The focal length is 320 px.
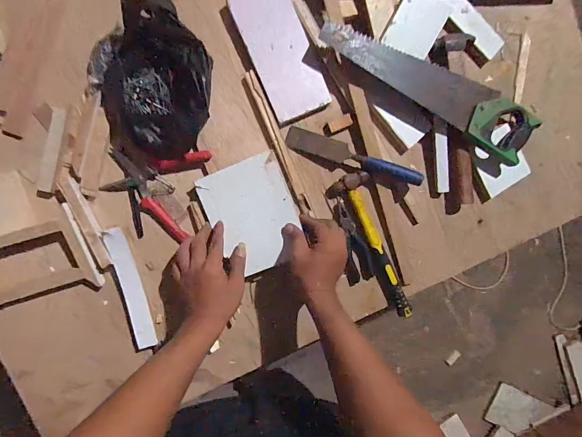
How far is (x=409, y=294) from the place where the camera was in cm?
60.2

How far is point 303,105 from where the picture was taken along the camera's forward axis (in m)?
0.567

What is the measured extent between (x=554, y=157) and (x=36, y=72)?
95.1cm

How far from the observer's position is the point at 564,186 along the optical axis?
25.41 inches

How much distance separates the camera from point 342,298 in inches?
24.00

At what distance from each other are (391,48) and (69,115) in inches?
21.03

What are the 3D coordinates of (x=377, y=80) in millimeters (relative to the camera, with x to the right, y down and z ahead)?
(150, -238, 554)

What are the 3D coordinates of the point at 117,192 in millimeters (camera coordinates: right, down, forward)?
(-287, -44, 545)

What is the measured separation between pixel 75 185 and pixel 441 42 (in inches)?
26.09

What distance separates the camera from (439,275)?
2.006 ft

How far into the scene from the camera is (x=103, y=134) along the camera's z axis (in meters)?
0.529

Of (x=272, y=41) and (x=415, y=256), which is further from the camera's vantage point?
(x=415, y=256)

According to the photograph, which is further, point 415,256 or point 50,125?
point 415,256

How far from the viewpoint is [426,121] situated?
58.3 centimetres

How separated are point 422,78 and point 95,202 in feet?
1.969

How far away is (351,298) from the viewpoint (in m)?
0.607

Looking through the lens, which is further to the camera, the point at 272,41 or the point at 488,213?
the point at 488,213

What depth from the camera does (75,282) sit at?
21.29 inches

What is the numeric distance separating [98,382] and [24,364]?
108 millimetres

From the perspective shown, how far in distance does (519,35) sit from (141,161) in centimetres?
74.5

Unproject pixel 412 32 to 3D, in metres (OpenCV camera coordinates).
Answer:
(0.206, -0.314, 0.541)
